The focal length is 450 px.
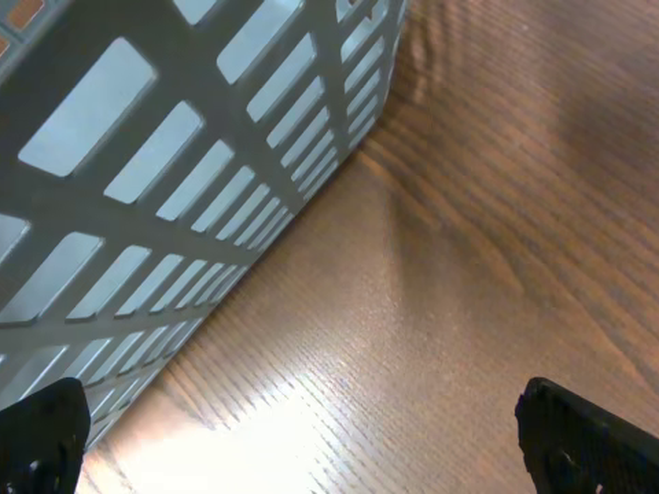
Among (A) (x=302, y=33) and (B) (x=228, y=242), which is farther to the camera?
(B) (x=228, y=242)

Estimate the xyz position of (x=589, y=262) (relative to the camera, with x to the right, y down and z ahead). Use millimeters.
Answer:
(145, 9, 259)

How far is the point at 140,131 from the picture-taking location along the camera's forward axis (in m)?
0.09

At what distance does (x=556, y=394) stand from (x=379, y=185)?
209mm

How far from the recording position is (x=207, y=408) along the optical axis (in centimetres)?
27.5

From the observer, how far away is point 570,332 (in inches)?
10.00

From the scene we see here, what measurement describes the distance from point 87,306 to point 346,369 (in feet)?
0.59

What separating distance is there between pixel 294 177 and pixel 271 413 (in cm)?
15.5

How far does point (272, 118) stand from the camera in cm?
12.9

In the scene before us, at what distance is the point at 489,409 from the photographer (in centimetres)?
25.3

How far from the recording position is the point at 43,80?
0.203ft

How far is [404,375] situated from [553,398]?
0.604 ft

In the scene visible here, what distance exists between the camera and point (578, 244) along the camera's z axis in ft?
0.85

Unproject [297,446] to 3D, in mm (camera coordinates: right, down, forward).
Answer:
(-20, 119, 264)

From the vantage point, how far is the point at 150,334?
0.18m

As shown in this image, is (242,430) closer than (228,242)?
No

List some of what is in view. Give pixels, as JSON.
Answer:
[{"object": "grey basket", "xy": [131, 179]}]

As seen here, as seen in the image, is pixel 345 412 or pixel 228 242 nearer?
pixel 228 242
